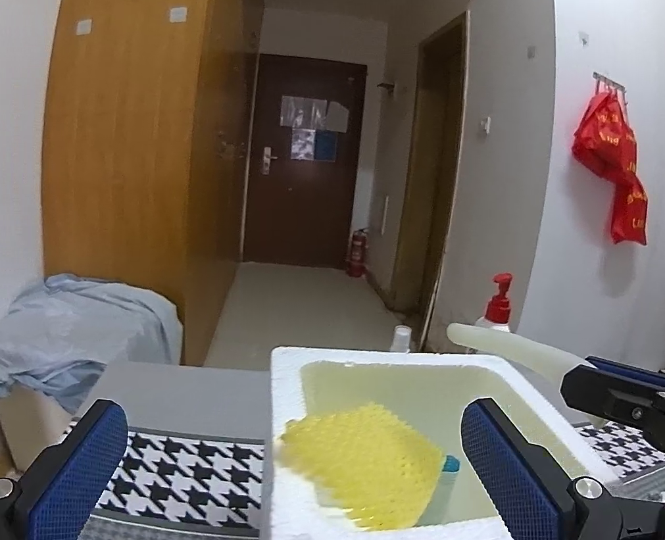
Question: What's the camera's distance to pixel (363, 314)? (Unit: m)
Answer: Roughly 2.951 m.

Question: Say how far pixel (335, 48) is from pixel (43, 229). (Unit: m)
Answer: Roughly 3.239 m.

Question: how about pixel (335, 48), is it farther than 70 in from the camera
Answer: Yes.

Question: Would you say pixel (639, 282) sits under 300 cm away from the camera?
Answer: Yes.

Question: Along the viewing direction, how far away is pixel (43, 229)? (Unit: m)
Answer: Roughly 1.228 m.

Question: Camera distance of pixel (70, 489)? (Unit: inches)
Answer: Roughly 2.6 in.

